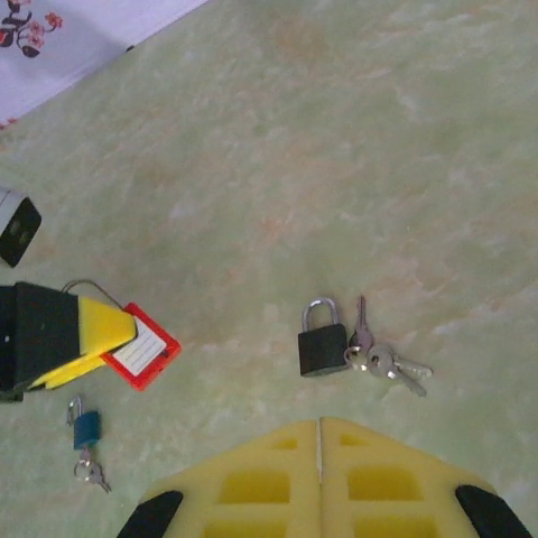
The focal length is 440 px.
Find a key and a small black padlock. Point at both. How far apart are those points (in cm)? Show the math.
Key: pixel (380, 363), depth ≈ 26.3 cm
Small black padlock: pixel (323, 346), depth ≈ 27.4 cm
Offset across the image ≈ 3.5 cm
Depth offset = 27.4 − 26.3 = 1.1 cm
Total distance = √(offset across the image² + depth offset²) = √(3.5² + 1.1²) = 3.7 cm
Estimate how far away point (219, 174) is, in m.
0.406
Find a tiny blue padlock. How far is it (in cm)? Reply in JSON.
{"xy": [86, 423], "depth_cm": 35.8}
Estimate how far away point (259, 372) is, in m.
0.305
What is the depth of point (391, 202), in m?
0.303
